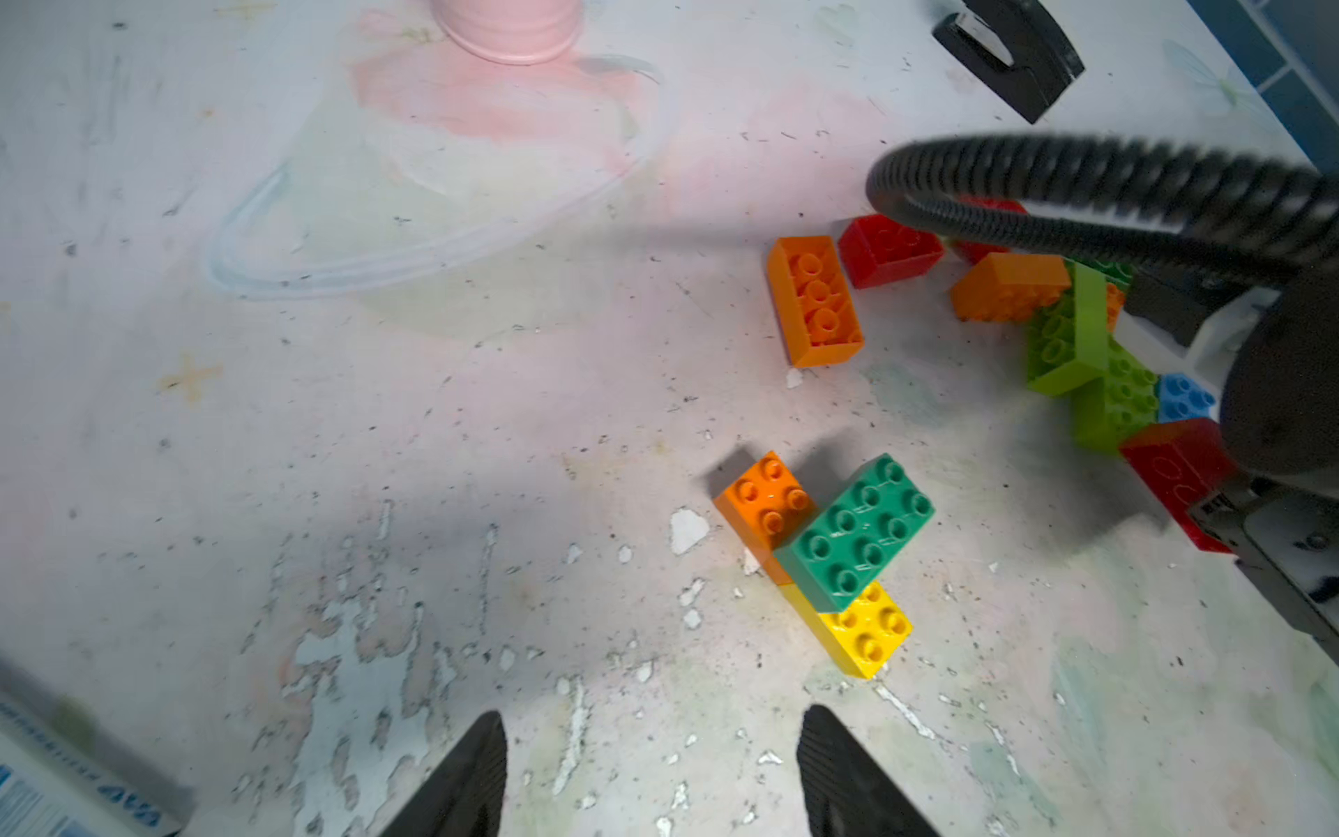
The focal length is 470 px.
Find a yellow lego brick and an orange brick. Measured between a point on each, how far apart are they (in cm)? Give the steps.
Yellow lego brick: pixel (862, 635), depth ≈ 20.1 cm
Orange brick: pixel (1015, 283), depth ≈ 25.6 cm
Difference across the image ≈ 19.3 cm
Depth difference = 25.6 - 20.1 = 5.5 cm
Distance = √(difference across the image² + depth difference²) = √(19.3² + 5.5²) = 20.1 cm
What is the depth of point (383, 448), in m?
0.213
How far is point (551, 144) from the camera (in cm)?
27.4
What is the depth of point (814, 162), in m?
0.303
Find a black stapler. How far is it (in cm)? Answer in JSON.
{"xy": [1029, 82], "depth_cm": 33.5}
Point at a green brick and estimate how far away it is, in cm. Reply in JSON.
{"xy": [839, 553], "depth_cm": 19.0}
